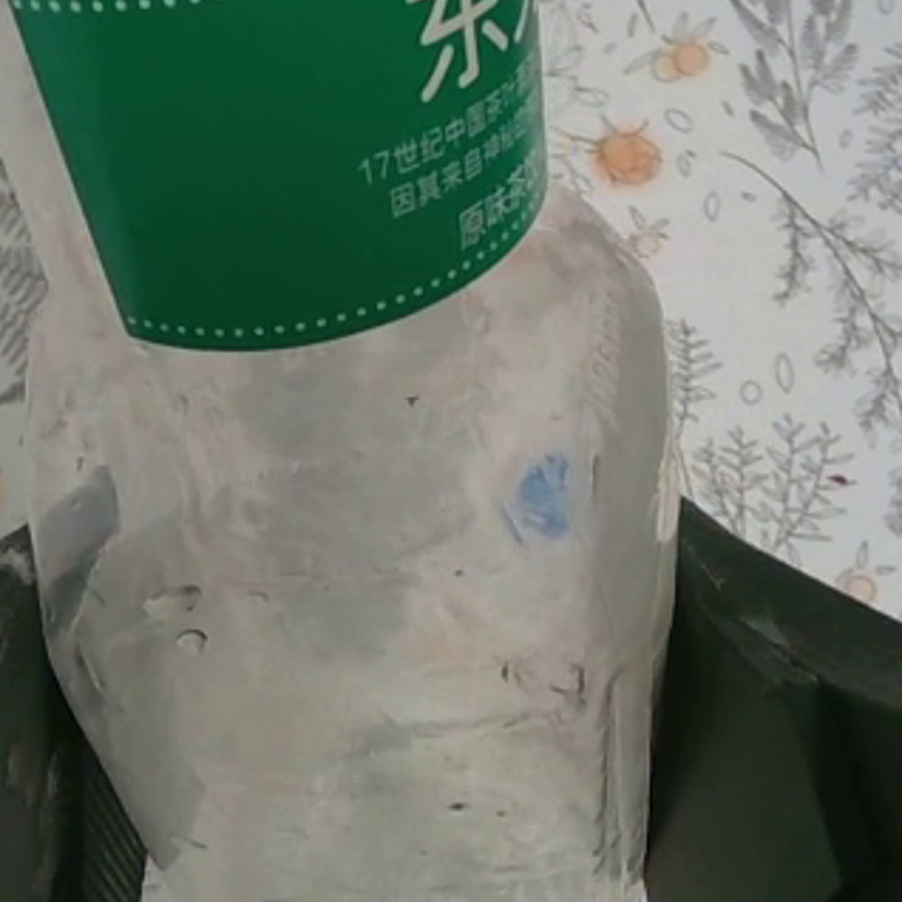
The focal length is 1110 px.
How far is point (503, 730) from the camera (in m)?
0.095
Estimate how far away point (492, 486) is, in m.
0.088
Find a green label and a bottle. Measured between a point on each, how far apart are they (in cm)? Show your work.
Green label: at (304, 129), depth ≈ 7.0 cm
Bottle: at (353, 503), depth ≈ 8.6 cm
Offset across the image ≈ 2.6 cm
Depth offset = 8.6 - 7.0 = 1.6 cm
Straight-line distance = √(offset across the image² + depth offset²) = √(2.6² + 1.6²) = 3.1 cm
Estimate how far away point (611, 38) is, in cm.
36.7
